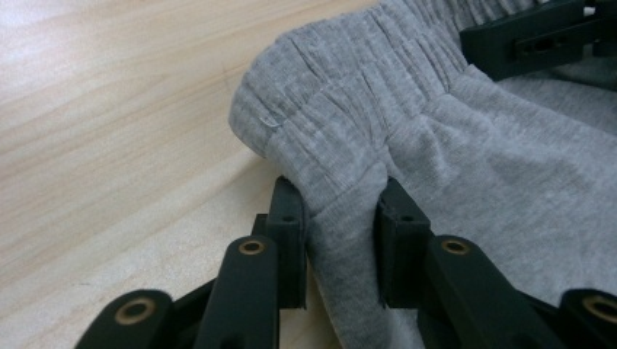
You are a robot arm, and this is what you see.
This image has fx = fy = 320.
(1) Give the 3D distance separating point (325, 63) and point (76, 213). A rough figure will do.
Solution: Estimated: 10 centimeters.
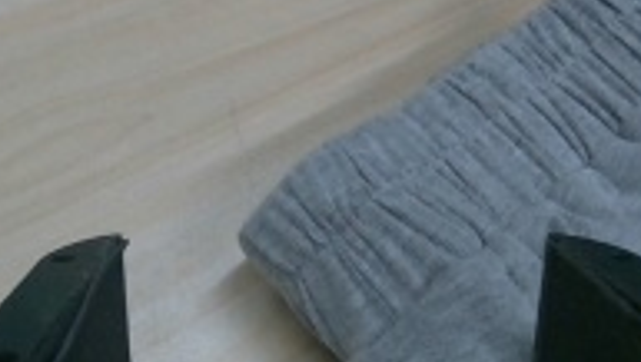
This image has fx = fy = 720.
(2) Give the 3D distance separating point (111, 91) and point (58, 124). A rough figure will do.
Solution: Estimated: 2 centimeters.
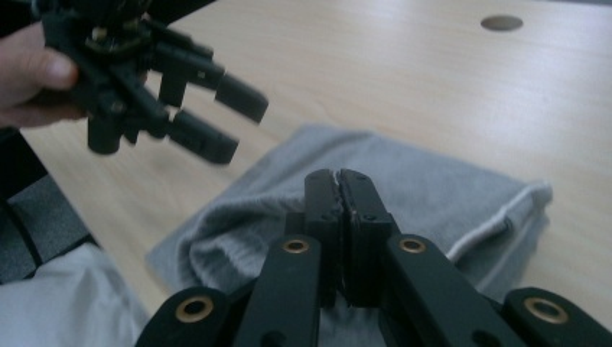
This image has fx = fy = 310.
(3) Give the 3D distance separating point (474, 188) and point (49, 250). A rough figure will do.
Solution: Estimated: 138 centimeters.
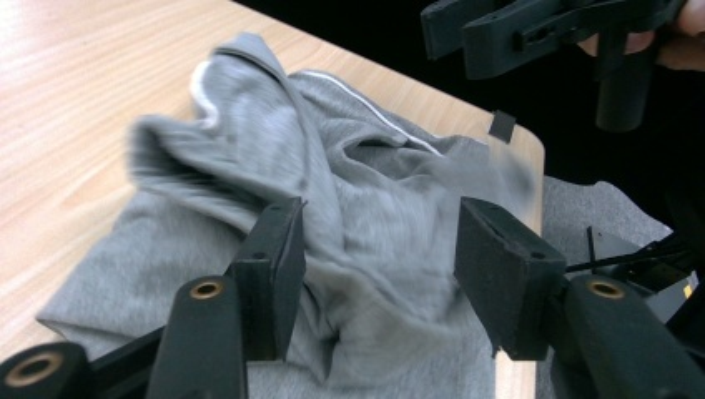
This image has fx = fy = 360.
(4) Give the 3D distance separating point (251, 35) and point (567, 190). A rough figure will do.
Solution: Estimated: 141 centimeters.
